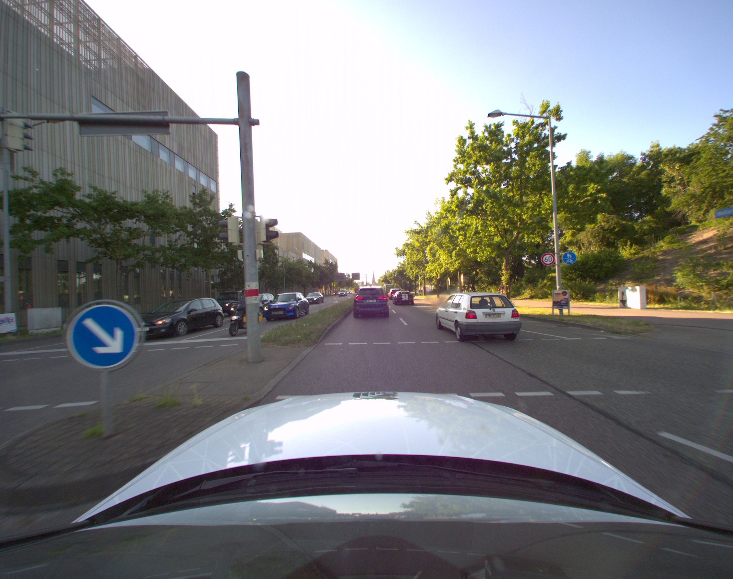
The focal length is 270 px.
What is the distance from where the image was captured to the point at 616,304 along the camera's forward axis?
52.0ft

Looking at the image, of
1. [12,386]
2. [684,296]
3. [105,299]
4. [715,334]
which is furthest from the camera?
[105,299]

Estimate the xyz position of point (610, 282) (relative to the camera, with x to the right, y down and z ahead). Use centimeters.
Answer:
(1746, -37, 2007)

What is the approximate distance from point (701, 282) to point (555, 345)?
1393 cm

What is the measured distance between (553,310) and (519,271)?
883 inches

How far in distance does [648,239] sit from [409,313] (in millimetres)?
20983

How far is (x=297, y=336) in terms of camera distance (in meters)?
7.93

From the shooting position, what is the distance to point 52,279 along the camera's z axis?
67.0 ft

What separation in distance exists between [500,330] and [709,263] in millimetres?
18195

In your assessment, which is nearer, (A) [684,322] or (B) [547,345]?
(B) [547,345]

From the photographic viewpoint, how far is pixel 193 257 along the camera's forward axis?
26893 millimetres

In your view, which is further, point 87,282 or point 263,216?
point 87,282

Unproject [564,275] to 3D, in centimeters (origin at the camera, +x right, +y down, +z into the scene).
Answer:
(1581, -101, 2247)

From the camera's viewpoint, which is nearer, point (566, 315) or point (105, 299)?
point (566, 315)

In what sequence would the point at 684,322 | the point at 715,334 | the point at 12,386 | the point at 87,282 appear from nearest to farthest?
the point at 12,386
the point at 715,334
the point at 684,322
the point at 87,282

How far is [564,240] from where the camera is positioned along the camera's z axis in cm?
2599

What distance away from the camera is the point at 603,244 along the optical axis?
80.5 ft

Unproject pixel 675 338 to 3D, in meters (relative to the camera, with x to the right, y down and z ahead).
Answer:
(8.32, 1.37, 7.51)

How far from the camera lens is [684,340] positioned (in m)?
7.28

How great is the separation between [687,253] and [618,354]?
48.5 feet

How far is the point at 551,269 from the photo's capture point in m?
27.5

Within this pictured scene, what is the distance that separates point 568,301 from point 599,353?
15.5 m

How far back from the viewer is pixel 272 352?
22.3 ft
